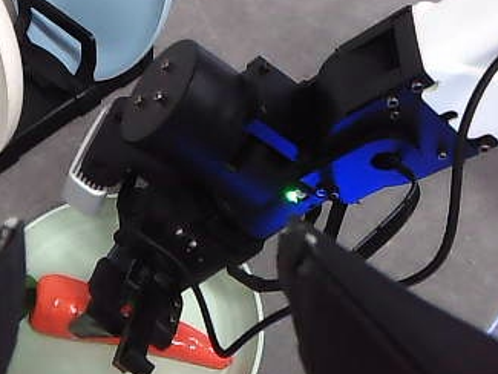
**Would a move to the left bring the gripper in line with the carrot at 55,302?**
yes

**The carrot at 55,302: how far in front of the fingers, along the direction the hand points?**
0.292 metres

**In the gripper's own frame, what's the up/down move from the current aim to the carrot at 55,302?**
down: 0.232 metres

